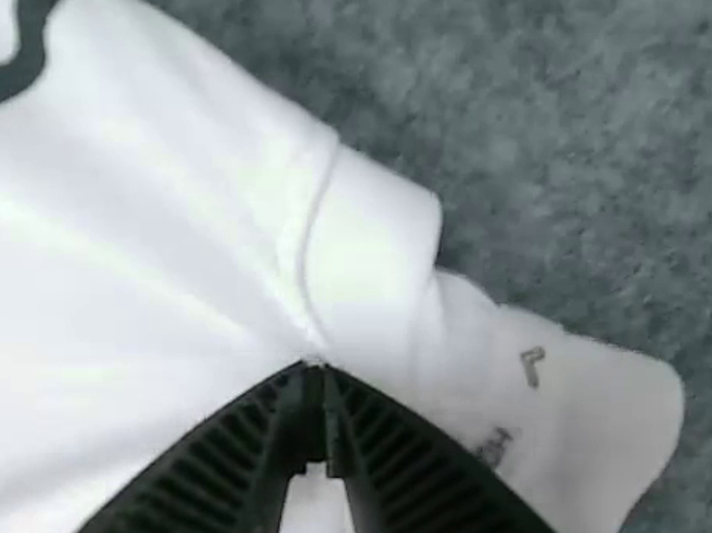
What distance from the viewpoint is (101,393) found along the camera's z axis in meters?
0.12

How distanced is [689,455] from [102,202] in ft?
0.35

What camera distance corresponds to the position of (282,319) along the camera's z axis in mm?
115

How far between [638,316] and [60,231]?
0.09 meters

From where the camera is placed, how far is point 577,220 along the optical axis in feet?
0.36

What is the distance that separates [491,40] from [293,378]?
60 millimetres

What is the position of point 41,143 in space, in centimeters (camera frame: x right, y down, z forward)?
(-4.5, -1.7, 10.4)

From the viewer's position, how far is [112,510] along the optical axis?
0.09 meters

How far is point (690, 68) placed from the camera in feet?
0.34

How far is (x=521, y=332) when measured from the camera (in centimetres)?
11.5

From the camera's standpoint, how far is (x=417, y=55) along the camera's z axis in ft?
0.33

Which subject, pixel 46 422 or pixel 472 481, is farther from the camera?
pixel 46 422

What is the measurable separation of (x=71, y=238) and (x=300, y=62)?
0.04m

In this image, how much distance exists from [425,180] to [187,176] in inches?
1.38

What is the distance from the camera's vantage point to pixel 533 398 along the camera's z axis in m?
0.12

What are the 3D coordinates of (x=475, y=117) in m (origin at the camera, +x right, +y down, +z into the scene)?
(0.017, -0.022, 0.105)

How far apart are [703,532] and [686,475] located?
1.4 centimetres

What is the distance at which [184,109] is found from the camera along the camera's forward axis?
103 mm

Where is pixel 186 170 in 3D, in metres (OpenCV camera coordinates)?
(-0.025, -0.014, 0.106)
